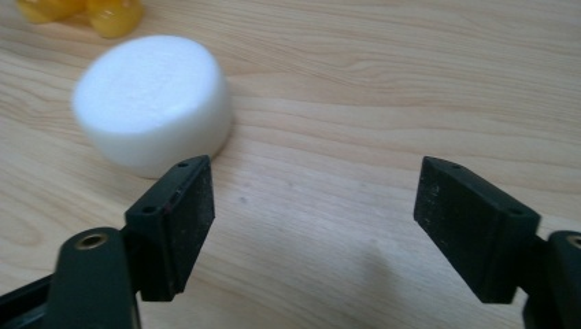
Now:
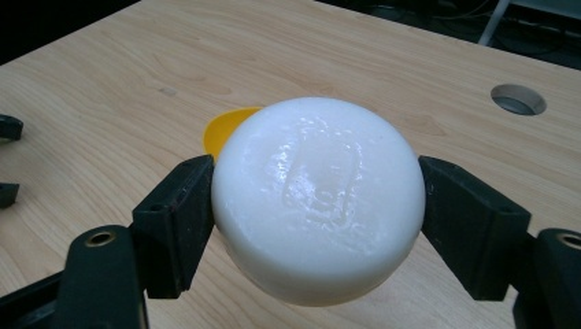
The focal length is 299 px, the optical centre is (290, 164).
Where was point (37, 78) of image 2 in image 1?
out of view
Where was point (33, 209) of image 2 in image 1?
out of view
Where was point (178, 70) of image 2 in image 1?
out of view
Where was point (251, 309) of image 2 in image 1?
[43, 91]
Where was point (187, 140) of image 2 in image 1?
out of view
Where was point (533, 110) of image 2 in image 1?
out of view
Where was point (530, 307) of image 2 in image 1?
on the gripper
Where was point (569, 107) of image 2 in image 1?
out of view
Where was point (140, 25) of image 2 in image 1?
out of view
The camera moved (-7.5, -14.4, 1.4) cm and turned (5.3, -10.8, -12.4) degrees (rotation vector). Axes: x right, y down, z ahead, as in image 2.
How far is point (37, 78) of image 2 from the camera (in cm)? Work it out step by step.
In image 1: out of view, so can't triangulate
Estimated depth ≈ 35.9 cm
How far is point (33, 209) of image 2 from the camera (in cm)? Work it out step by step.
In image 1: out of view, so can't triangulate
Estimated depth ≈ 24.3 cm
